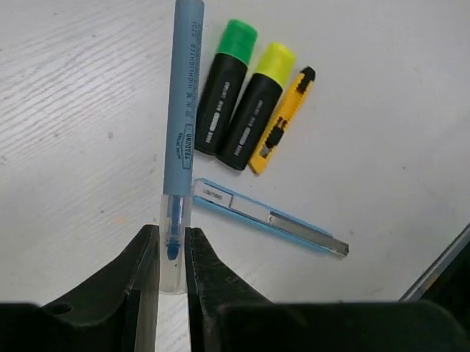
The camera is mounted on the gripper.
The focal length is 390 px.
Prompt: Tell me the width of the yellow cap located at column 277, row 61 in the real world. Answer in a sentence.
Response: Measured across, the yellow cap located at column 277, row 61 comes to 2.4 centimetres.

Prompt: How wide is the green cap located at column 239, row 36, for grasping purposes? Answer in a sentence.
Response: The green cap located at column 239, row 36 measures 2.5 centimetres across.

Prompt: Give your best guess for how wide the green-capped black marker located at column 228, row 70 is. Answer in a sentence.
Response: A gripper closing on the green-capped black marker located at column 228, row 70 needs an opening of about 2.6 centimetres.

Prompt: What distance is there between the green cap located at column 239, row 36 and the green-capped black marker located at column 228, row 70? Answer in a sentence.
Response: Between the green cap located at column 239, row 36 and the green-capped black marker located at column 228, row 70, the distance is 3.0 centimetres.

